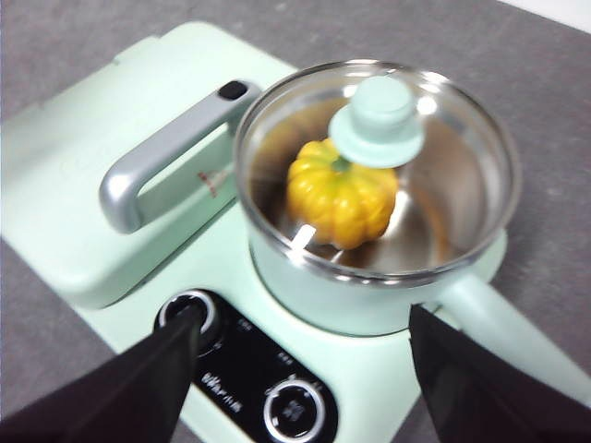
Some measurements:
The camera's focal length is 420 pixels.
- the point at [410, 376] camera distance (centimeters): 26
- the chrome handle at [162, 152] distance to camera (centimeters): 26
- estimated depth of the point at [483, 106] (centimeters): 25
